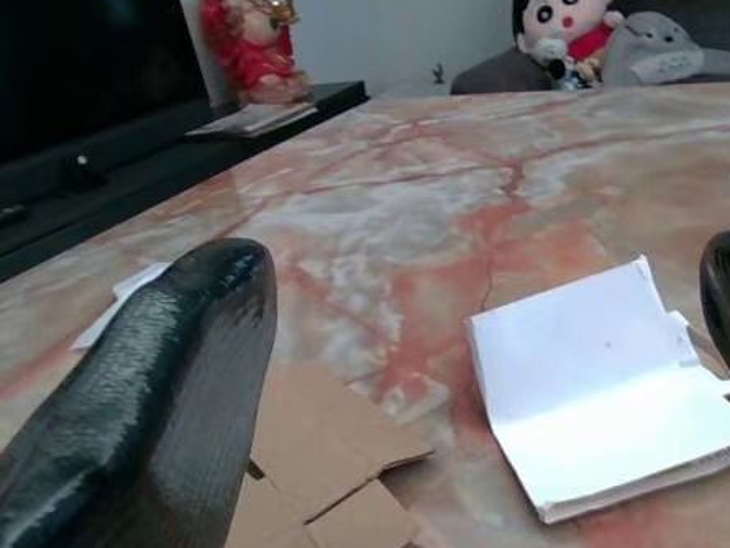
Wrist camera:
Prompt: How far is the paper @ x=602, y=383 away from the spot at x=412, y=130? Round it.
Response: about 53 cm

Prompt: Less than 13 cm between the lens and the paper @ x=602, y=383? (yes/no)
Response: no

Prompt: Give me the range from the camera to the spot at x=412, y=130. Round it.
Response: about 75 cm

